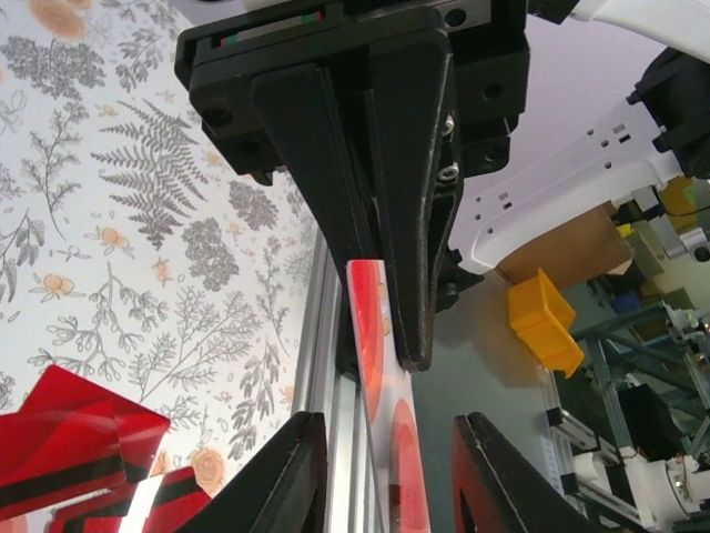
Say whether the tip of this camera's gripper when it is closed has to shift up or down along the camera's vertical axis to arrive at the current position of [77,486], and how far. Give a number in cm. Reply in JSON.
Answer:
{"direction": "down", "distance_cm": 9.2}

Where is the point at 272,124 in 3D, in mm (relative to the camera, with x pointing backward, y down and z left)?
(-120, -35, 20)

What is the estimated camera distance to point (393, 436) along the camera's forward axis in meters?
0.094

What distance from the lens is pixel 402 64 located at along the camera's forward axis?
115mm

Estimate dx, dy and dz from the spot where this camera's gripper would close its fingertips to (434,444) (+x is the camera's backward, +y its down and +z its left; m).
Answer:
(-0.453, 0.171, -0.084)

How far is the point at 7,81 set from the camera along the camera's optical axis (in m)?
0.362

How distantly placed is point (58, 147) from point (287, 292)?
22.5cm

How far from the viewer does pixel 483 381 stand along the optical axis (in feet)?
2.306

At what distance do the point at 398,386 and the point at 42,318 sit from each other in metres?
0.291

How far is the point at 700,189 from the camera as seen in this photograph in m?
0.734

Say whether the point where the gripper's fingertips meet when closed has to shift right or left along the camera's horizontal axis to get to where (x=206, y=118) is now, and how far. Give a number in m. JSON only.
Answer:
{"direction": "left", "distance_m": 0.049}

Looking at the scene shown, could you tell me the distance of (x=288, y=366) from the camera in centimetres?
44.2

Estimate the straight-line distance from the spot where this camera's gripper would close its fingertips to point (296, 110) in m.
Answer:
0.080

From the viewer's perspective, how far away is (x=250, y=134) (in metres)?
0.148

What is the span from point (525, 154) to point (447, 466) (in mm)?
494

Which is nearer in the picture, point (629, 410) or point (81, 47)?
point (81, 47)

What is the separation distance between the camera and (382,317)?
9.7 cm

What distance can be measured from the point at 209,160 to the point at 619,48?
545 mm

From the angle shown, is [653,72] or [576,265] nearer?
[653,72]

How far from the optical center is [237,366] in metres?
0.401

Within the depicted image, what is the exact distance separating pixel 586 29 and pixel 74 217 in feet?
2.058

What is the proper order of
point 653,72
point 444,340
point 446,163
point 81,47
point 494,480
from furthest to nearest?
1. point 444,340
2. point 81,47
3. point 653,72
4. point 446,163
5. point 494,480

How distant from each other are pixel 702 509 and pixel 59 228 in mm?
1111

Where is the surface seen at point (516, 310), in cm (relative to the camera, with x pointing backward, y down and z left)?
(-86.5, 8.0, -29.7)

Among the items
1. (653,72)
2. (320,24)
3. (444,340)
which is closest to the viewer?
(320,24)

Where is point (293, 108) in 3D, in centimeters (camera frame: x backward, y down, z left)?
(-12.0, -3.9, 1.5)

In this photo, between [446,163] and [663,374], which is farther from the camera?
[663,374]
